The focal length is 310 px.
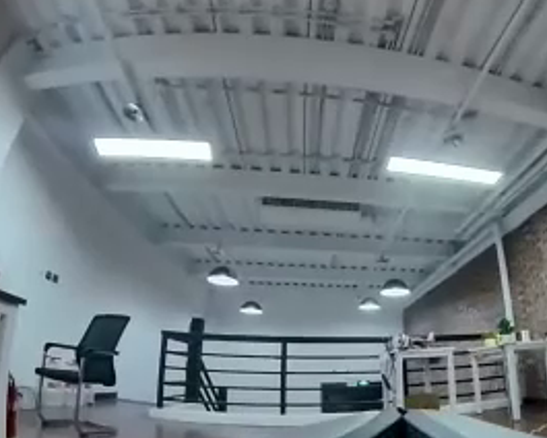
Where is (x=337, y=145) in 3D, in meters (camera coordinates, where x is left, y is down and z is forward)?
(-0.705, -0.866, 3.597)

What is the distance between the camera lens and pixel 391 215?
466.4cm

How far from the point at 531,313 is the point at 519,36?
3.14m

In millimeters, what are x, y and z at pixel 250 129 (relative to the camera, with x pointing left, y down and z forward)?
(272, -979, 3556)

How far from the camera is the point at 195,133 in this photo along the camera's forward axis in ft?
12.21

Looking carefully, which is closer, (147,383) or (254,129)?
(254,129)

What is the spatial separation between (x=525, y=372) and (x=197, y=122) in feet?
16.28

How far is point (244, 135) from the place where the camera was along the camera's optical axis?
3658mm

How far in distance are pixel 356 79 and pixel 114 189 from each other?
11.307ft

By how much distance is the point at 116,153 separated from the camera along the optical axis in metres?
3.12

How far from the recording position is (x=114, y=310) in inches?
183.80

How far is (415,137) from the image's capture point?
3175 millimetres

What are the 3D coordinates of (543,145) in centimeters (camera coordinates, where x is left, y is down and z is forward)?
(-258.7, -85.5, 229.4)

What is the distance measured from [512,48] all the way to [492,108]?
0.57 meters

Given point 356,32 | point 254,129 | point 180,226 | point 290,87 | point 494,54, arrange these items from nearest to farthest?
point 494,54 → point 356,32 → point 290,87 → point 254,129 → point 180,226

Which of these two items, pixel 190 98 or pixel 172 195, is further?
pixel 172 195

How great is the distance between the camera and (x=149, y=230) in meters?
5.70

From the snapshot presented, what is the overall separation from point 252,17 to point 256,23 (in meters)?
0.06

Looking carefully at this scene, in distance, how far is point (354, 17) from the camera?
221.2 cm

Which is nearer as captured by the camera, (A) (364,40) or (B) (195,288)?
(A) (364,40)

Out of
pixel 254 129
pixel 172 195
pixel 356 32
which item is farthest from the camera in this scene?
pixel 172 195

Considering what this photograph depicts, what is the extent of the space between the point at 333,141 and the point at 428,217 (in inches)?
88.98

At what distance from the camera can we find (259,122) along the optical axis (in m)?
3.45
